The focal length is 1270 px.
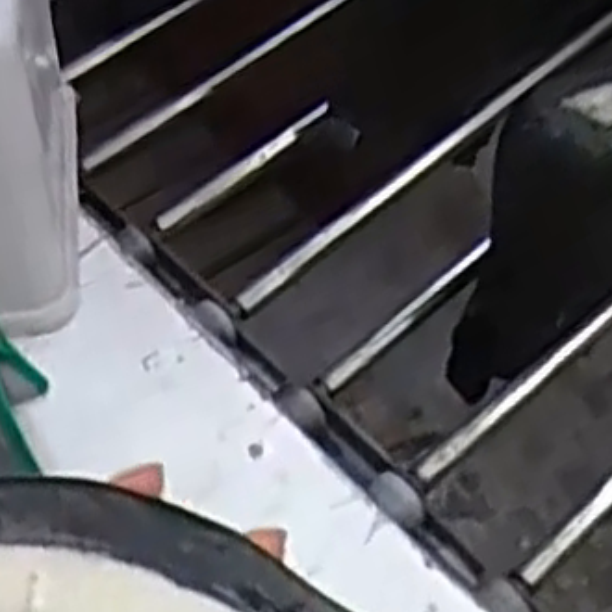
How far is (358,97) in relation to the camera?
64.7cm

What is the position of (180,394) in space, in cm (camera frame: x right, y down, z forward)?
(-5.1, 3.6, 51.5)

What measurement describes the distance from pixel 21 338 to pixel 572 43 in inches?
14.03

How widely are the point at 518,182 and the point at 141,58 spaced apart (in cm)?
24.8

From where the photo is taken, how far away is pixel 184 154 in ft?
2.075

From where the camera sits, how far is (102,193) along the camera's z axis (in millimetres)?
617

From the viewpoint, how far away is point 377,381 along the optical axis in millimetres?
720

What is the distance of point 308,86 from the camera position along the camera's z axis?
659mm

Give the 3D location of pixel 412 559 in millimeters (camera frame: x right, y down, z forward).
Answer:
(39, 93, 480)

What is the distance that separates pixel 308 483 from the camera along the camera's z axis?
19.51 inches

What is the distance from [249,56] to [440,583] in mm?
323

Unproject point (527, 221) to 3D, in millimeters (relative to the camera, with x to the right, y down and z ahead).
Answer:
(93, -36, 545)

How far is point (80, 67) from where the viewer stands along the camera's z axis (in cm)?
66.8

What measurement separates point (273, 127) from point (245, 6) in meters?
0.106

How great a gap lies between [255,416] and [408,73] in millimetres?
229

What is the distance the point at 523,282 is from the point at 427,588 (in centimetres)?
15.7

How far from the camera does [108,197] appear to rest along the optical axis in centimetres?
61.7

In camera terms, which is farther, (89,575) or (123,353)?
(123,353)

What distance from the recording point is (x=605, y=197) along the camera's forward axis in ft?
1.804
